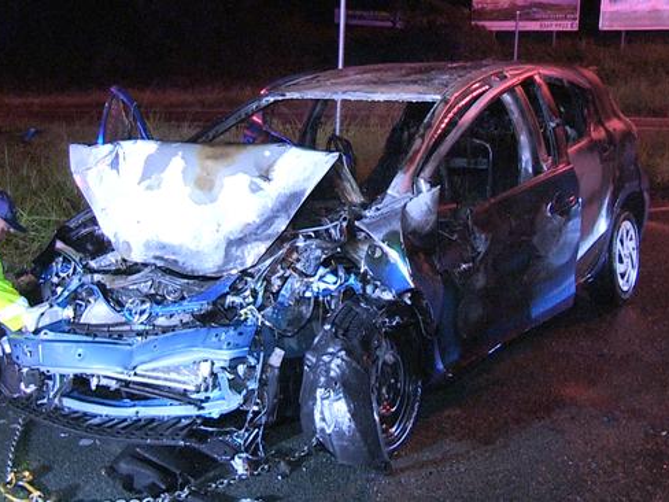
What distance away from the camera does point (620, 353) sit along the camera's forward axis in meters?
5.36

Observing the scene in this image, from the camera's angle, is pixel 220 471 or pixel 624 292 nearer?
pixel 220 471

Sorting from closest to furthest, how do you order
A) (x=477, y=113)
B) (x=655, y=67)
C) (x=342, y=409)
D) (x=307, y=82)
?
1. (x=342, y=409)
2. (x=477, y=113)
3. (x=307, y=82)
4. (x=655, y=67)

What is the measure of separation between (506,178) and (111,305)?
2540 millimetres

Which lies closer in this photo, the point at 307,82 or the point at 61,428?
the point at 61,428

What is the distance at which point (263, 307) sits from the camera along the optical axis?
3.76 m

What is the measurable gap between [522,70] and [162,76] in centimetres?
3569

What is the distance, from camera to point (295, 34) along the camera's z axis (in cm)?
4264

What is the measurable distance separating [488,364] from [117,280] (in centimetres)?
233

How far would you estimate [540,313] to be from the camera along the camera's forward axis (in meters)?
4.90

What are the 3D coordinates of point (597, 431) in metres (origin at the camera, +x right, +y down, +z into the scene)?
(1.29, 0.89, 4.29)

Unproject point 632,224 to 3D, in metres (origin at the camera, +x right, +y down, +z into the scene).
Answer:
(2.14, -0.19, 6.26)

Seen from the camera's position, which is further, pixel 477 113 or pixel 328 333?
pixel 477 113

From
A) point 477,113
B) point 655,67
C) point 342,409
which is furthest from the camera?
point 655,67

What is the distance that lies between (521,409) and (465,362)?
0.46 meters

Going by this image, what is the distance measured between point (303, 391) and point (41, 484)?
1210 millimetres

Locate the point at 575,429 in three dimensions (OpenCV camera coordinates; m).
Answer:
(1.19, 0.88, 4.30)

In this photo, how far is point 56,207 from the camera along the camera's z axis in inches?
287

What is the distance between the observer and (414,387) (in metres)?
4.11

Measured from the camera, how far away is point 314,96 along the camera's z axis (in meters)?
5.05

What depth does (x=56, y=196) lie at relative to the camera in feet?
25.0

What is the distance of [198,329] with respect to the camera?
3.62m

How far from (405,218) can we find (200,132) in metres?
2.27
